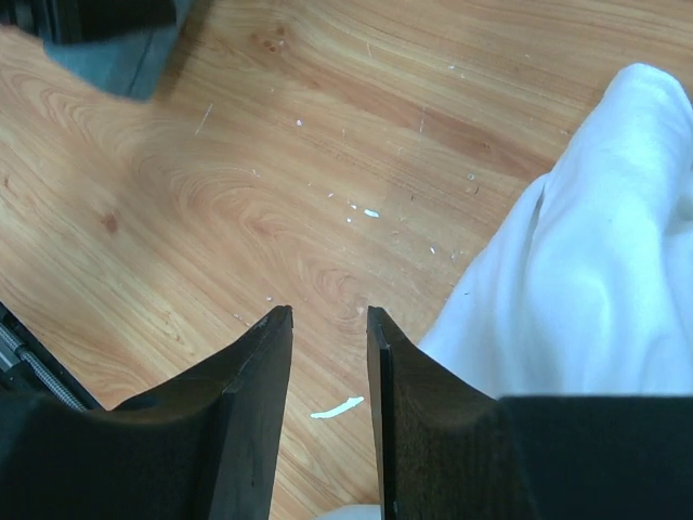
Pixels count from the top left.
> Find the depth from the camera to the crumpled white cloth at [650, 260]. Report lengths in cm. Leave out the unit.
13.2
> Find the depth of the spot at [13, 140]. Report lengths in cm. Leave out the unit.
38.0
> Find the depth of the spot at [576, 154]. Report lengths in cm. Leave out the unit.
16.9
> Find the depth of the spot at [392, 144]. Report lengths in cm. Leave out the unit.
24.4
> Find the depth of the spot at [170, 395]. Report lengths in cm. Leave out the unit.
7.8
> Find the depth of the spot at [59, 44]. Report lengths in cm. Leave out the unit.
19.6
